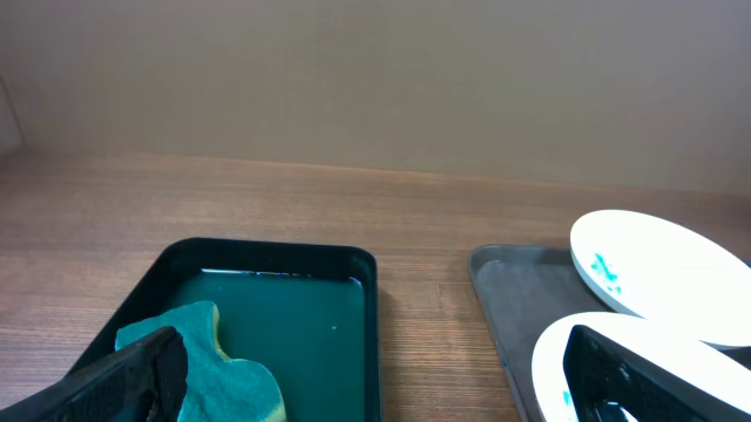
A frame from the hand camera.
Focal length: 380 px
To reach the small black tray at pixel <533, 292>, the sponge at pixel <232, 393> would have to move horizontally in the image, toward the right.
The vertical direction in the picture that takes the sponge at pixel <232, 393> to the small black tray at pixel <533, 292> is up.
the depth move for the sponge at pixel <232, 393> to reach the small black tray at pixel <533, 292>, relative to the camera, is farther
